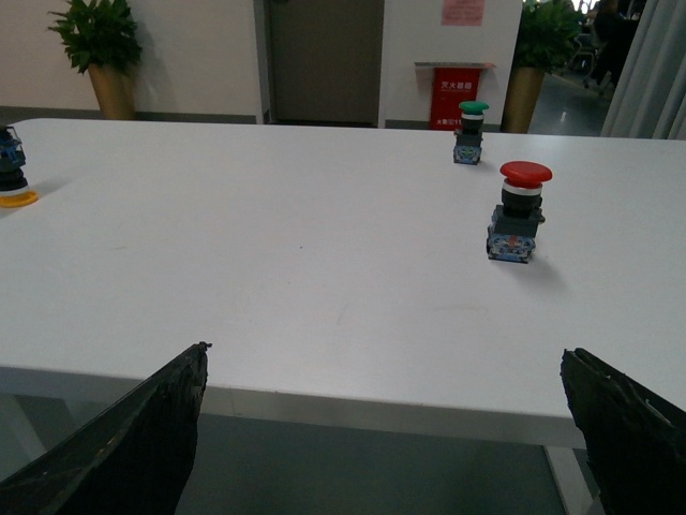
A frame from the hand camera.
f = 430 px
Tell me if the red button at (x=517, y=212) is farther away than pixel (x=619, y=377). yes
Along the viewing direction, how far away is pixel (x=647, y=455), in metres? 0.074 m
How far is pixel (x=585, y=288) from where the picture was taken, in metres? 0.321 m
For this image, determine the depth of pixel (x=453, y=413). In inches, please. 8.9 in
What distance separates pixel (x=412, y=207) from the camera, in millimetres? 448 mm
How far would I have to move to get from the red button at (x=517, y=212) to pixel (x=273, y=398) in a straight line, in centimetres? 22.5 cm
